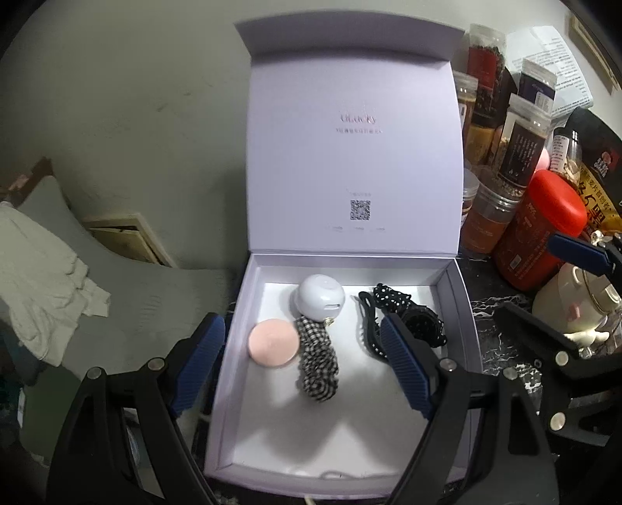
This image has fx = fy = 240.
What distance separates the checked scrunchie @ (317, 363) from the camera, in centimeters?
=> 19.6 cm from the camera.
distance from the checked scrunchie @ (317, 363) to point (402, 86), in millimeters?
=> Roughly 279 mm.
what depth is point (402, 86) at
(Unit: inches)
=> 7.2 in.
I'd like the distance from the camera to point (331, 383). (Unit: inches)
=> It's 7.1 in away.
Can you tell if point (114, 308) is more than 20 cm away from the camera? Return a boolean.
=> true
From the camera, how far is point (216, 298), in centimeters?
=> Looks like 60.6 cm.
